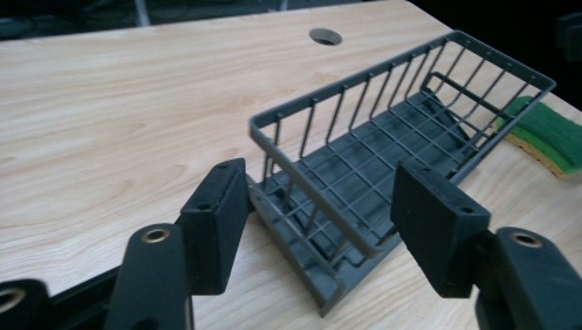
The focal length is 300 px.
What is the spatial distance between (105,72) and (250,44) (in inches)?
6.88

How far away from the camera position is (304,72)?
37.2 cm

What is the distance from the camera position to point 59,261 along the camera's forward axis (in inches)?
7.64

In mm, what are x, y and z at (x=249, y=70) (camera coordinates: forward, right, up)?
(356, -50, 113)

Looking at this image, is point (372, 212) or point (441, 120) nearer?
point (372, 212)

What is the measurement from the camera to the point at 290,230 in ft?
0.637

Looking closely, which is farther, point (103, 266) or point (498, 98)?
point (498, 98)

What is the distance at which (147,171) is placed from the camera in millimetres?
248

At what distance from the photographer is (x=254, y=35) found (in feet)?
1.342

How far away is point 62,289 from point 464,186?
33.4 centimetres

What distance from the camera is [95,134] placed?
26.4 cm

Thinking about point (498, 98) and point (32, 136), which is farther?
point (498, 98)

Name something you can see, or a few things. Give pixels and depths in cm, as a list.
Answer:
- sponge (545, 135): 31.8 cm

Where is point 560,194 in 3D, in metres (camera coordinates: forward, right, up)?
(0.302, 0.275, -0.030)

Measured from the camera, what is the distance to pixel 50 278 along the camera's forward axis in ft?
0.615

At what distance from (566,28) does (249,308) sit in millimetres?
323

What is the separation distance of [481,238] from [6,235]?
0.889ft

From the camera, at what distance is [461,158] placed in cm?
28.2
